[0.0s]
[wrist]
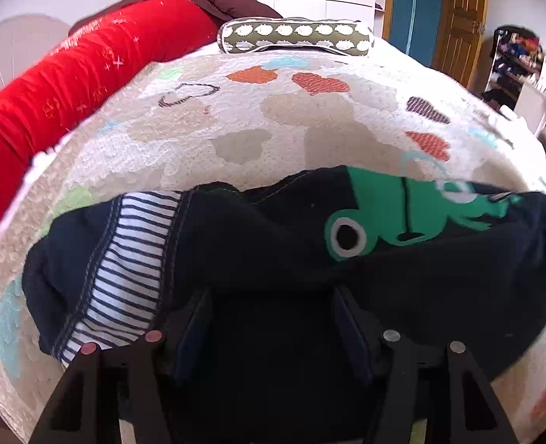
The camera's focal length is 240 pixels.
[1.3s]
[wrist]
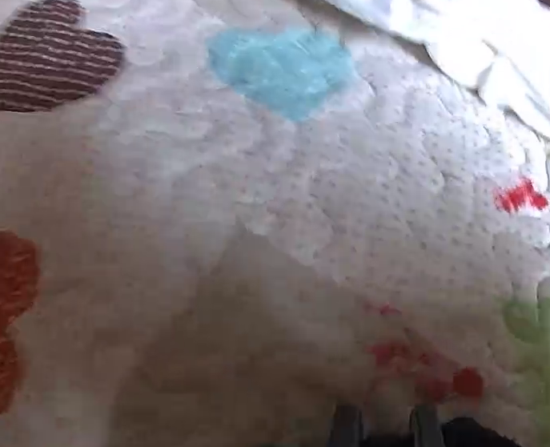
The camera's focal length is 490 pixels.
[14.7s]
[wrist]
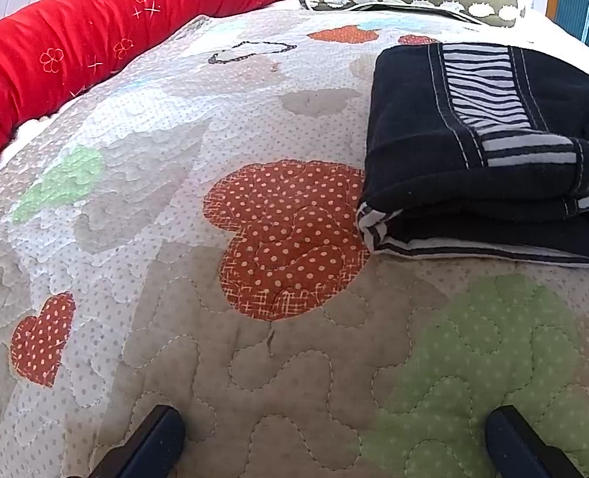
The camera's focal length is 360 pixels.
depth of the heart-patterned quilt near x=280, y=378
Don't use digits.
Ten centimetres
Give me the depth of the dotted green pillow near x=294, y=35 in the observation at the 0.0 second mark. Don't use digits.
Forty-six centimetres
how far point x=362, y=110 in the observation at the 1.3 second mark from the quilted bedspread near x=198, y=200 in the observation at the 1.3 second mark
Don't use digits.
Seven centimetres
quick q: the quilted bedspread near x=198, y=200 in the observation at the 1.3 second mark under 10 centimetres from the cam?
No
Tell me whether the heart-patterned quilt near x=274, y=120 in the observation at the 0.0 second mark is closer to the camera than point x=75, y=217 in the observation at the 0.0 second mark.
No
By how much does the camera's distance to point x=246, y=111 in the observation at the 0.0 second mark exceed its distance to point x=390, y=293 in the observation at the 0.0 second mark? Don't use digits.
Fifteen centimetres
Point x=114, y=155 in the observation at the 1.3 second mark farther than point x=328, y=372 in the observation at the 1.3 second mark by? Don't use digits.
Three centimetres
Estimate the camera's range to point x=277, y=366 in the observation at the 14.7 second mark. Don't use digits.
Eleven centimetres
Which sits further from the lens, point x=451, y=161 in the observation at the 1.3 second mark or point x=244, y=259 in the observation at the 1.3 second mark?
Point x=451, y=161 in the observation at the 1.3 second mark
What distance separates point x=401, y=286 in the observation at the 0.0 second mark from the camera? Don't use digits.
Eleven centimetres
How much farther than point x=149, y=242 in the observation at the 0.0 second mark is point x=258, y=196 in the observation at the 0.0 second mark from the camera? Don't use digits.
Three centimetres
